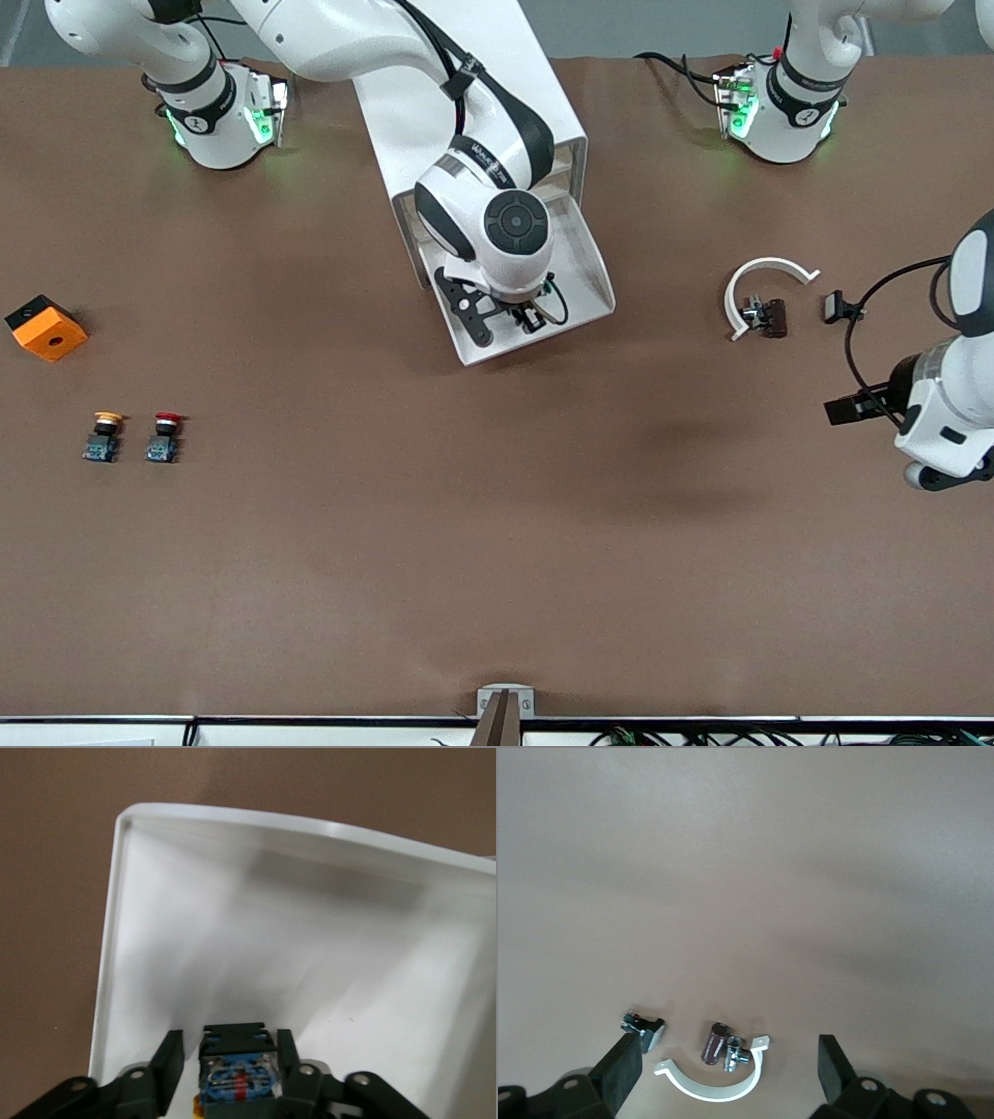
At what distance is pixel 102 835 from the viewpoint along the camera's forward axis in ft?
0.65

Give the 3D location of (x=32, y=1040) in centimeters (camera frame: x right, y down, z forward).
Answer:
(-15.8, 7.7, 21.7)

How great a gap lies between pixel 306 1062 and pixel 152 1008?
92mm

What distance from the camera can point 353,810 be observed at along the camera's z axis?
8.83 inches

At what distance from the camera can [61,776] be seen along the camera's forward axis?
0.19 meters

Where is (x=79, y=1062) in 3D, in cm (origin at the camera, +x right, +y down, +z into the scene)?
(-12.9, 9.7, 22.6)

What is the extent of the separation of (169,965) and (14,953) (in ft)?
0.39

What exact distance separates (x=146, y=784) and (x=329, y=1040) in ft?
0.70

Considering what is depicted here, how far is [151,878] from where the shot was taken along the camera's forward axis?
0.15 metres

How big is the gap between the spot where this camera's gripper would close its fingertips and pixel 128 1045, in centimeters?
5.9

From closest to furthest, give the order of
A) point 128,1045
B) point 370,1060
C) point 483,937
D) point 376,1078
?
point 376,1078 → point 128,1045 → point 483,937 → point 370,1060

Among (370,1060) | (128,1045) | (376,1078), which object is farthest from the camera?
(370,1060)

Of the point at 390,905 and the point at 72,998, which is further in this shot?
the point at 72,998

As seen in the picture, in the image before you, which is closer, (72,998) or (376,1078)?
(376,1078)

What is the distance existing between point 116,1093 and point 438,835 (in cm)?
27.8

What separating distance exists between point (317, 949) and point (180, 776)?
146 mm

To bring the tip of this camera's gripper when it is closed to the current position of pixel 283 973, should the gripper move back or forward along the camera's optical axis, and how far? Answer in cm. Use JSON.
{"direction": "forward", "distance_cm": 2.6}

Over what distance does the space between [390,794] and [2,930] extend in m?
0.29

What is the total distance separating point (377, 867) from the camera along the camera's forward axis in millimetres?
167

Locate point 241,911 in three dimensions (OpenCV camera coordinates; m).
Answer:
(-0.005, -0.014, 0.176)

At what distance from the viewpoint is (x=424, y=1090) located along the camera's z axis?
0.23 meters

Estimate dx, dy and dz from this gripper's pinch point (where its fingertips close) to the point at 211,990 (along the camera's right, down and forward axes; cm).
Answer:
(-1.2, -2.6, 1.6)

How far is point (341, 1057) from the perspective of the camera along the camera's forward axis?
0.692 feet

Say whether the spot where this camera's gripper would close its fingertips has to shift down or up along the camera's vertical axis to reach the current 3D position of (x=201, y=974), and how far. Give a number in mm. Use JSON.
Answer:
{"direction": "up", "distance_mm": 36}

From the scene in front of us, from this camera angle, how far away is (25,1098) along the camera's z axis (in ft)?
0.74

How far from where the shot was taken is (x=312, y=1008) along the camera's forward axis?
20.0 centimetres

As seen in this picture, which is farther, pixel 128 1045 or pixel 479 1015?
pixel 479 1015
